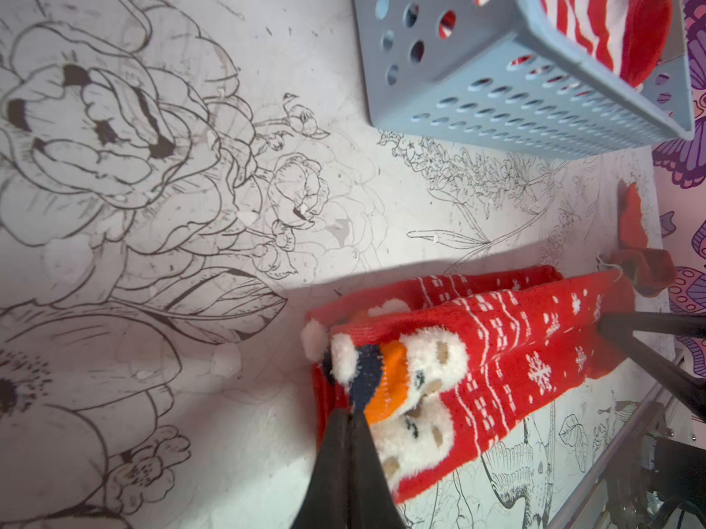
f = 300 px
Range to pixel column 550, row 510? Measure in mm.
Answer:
240 millimeters
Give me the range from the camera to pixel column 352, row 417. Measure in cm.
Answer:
8.9 centimeters
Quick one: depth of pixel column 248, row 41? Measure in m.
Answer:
0.123 meters
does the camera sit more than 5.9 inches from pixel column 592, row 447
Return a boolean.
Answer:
True
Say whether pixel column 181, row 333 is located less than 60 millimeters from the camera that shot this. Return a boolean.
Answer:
False
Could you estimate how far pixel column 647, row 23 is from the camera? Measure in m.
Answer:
0.240 meters
